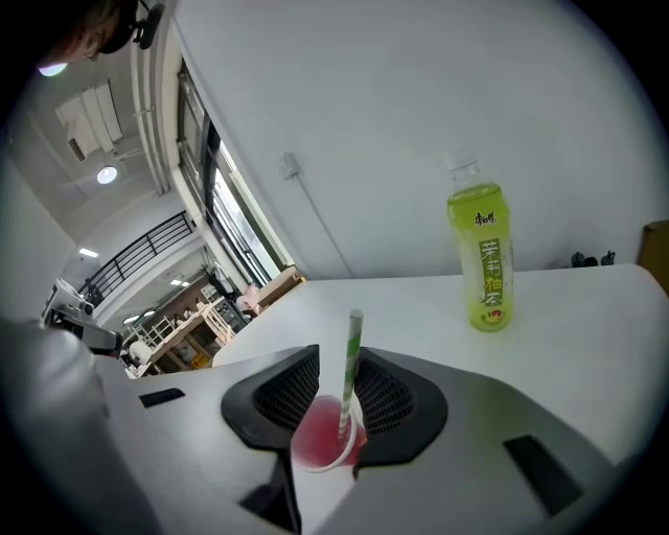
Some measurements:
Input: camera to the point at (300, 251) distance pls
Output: Close to 83.6 cm.
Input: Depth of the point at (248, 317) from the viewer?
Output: 306.5 cm from the camera.
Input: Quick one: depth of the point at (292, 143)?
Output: Its depth is about 49.2 cm.
